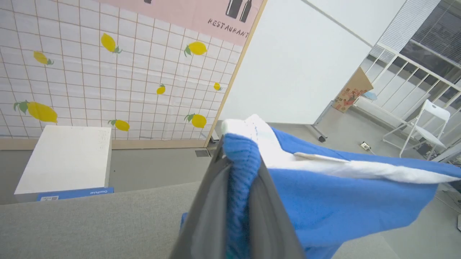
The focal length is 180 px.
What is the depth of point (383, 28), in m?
1.240
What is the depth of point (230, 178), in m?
0.074
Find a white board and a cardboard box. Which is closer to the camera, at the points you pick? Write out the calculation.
White board: pixel (304, 56), depth ≈ 111.4 cm
Cardboard box: pixel (359, 85), depth ≈ 245.2 cm
Comparison: 111.4 < 245.2
Closer: white board
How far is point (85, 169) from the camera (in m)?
0.559
